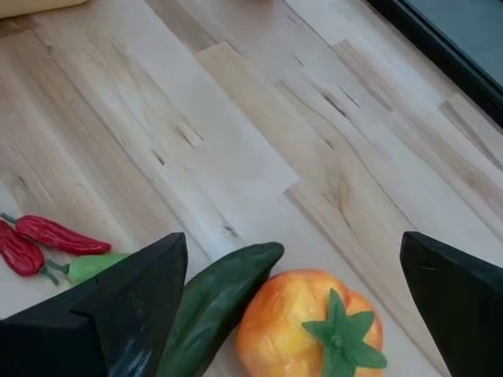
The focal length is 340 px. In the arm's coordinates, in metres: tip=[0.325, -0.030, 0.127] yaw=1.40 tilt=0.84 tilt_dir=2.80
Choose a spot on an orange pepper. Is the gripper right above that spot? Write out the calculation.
Orange pepper: at (281, 351)
Spot straight below the gripper: (250, 298)
Gap right in the image ≈ 0.013 m
Gap up in the image ≈ -0.029 m
Image right, in the arm's axes = (cos(yaw), sin(yaw)) = (cos(1.40), sin(1.40)) = (0.170, 0.985)
Image up, in the arm's axes = (-sin(yaw), cos(yaw)) = (-0.985, 0.170)
Move = gap right · image right + gap up · image up = 0.013 · (0.170, 0.985) + (-0.029) · (-0.985, 0.170) = (0.031, 0.008) m
Target = tip + move = (0.325, -0.030) + (0.031, 0.008) = (0.356, -0.022) m
Length of the move = √(0.031² + 0.008²) = 0.032 m
Lined up (within 0.02 m)? 0.032 ≥ 0.02, so no
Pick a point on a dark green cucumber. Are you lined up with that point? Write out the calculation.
Dark green cucumber: at (218, 293)
Spot straight below the gripper: (250, 298)
Gap right in the image ≈ -0.018 m
Gap up in the image ≈ 0.003 m
Image right, in the arm's axes = (cos(yaw), sin(yaw)) = (cos(1.40), sin(1.40)) = (0.170, 0.985)
Image up, in the arm's axes = (-sin(yaw), cos(yaw)) = (-0.985, 0.170)
Move = gap right · image right + gap up · image up = -0.018 · (0.170, 0.985) + 0.003 · (-0.985, 0.170) = (-0.006, -0.017) m
Target = tip + move = (0.325, -0.030) + (-0.006, -0.017) = (0.319, -0.047) m
Length of the move = √((-0.006)² + (-0.017)²) = 0.018 m
Lined up (within 0.02 m)? 0.018 < 0.02, so yes
